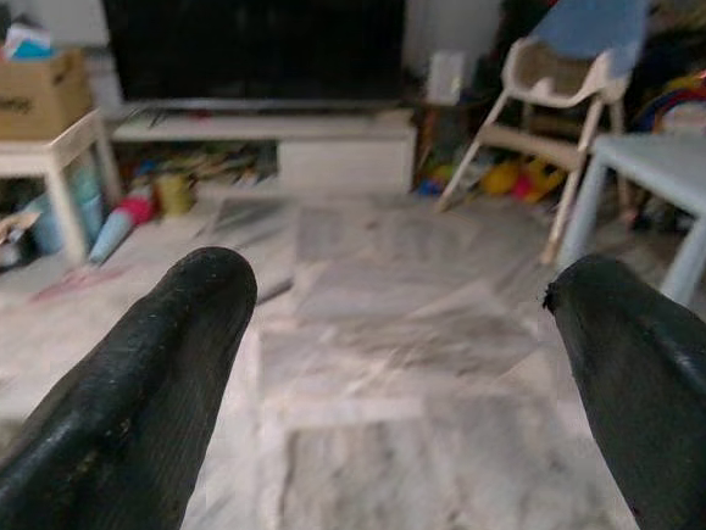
**Question:** what is distance of the point at (288, 475) to the camera
(in centimetres) A rough figure will do. Say it as you would aloud.
**Answer:** ninety-eight centimetres

**Question:** camera to the point at (60, 173) distance pls
(in centimetres) A rough figure will do. Say it as you would aloud.
**Answer:** one hundred forty-eight centimetres

**Question:** The point at (335, 371) — depth? (in centimetres) A rough figure will do. Say it as you would aloud.
**Answer:** one hundred twenty-two centimetres

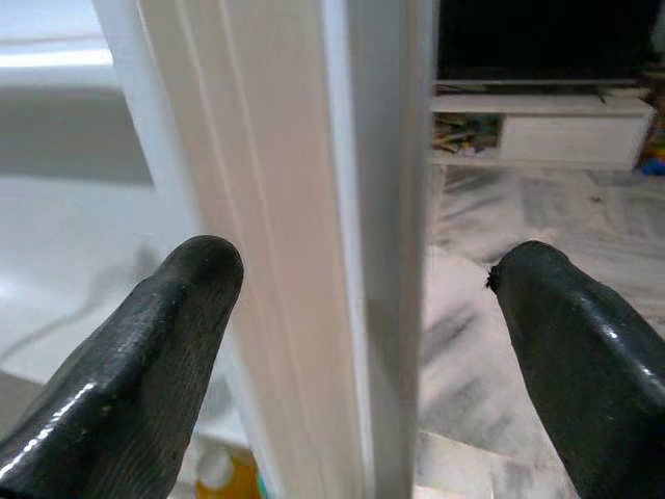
**Question:** what is distance of the point at (177, 267) to the camera
(in centimetres) A rough figure will do. Say it as you would aloud.
**Answer:** eight centimetres

**Question:** camera to the point at (637, 352) distance pls
(in centimetres) A rough figure will do. Say it as you would aloud.
**Answer:** six centimetres

**Question:** The point at (513, 482) — depth? (in centimetres) A rough figure will do. Say it as you would aloud.
**Answer:** eighty-one centimetres

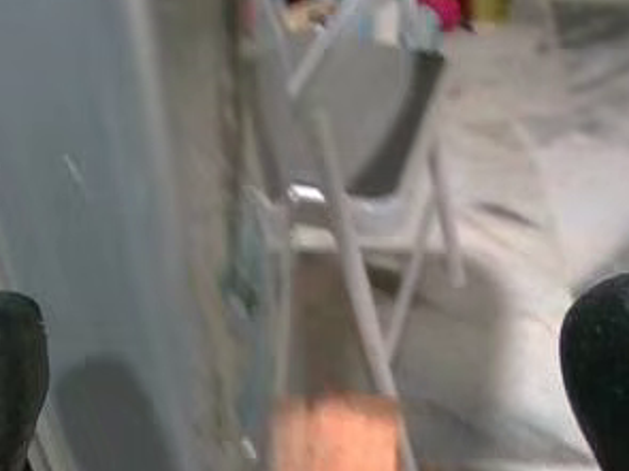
**Question:** what is distance of the point at (378, 169) to the camera
(in centimetres) A rough figure will do. Say it as you would aloud.
**Answer:** eighty-nine centimetres

**Question:** camera to the point at (35, 380) distance pls
(in centimetres) A rough figure will do. Say it as you would aloud.
**Answer:** ten centimetres

**Question:** The point at (367, 218) — depth? (in centimetres) A rough figure will do. Say it as you would aloud.
**Answer:** eighty-six centimetres

